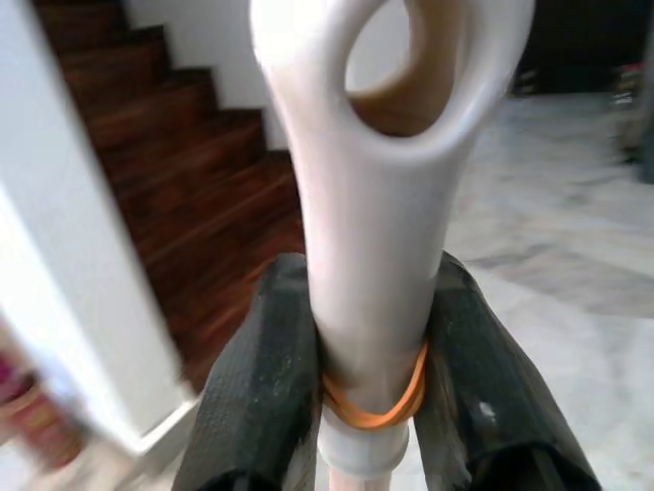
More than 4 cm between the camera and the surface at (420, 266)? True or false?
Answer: true
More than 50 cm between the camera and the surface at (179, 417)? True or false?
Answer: true
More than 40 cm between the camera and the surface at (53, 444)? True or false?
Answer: true
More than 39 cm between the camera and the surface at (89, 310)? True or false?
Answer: true
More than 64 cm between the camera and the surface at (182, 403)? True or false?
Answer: true
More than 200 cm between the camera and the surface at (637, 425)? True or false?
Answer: false
